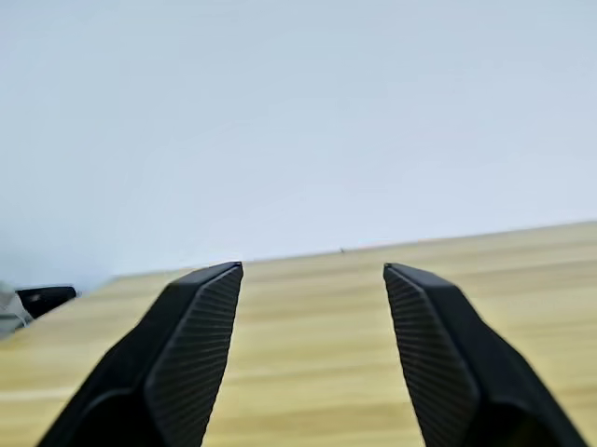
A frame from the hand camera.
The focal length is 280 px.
- depth of the point at 196,433
Give it in cm.
- Estimated at 6.8 cm.
- Can you tell me which is farther away, the point at 204,384 or the point at 7,409?
- The point at 7,409 is further.
- How much distance separates the camera from the point at 18,323, in cm?
- Roughly 63.5 cm.
- Compute the norm of the vector from the point at 18,323 to the point at 106,275. Give it in cm.
- Looks like 21.9 cm.
